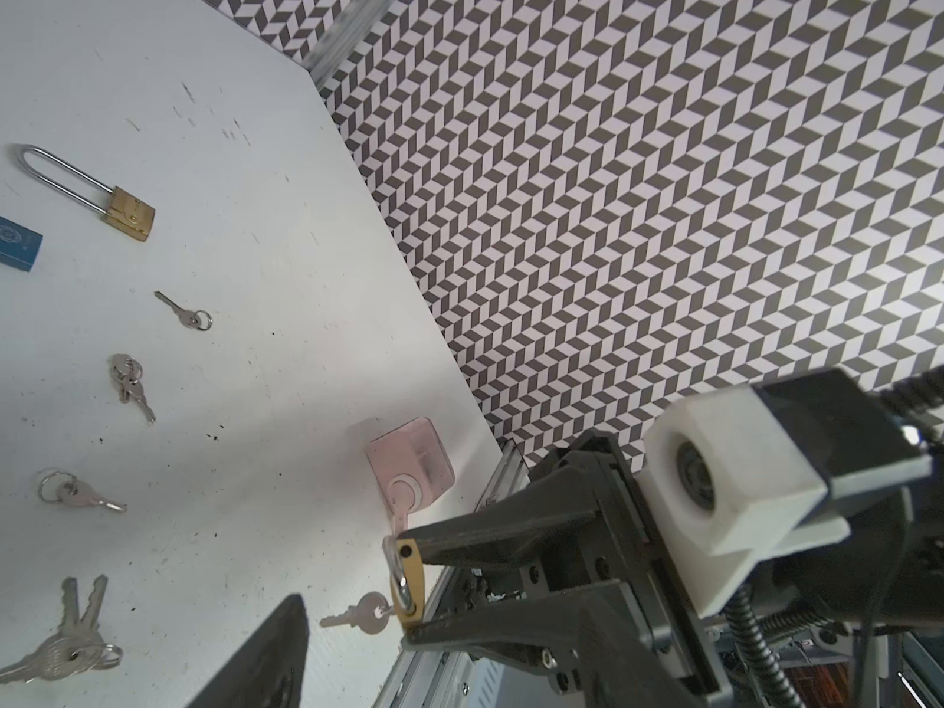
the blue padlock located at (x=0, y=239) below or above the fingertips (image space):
above
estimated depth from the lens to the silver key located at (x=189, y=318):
29.8 centimeters
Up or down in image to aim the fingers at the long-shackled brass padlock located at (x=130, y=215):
up
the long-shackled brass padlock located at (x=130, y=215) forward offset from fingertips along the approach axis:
24.3 centimeters
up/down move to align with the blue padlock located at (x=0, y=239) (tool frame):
up by 5.9 centimeters
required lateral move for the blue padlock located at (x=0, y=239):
left
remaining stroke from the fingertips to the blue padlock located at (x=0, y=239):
16.7 centimeters
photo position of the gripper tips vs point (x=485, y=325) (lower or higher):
lower
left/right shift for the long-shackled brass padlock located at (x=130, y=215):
left by 21.4 centimeters
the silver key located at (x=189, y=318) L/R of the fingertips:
left
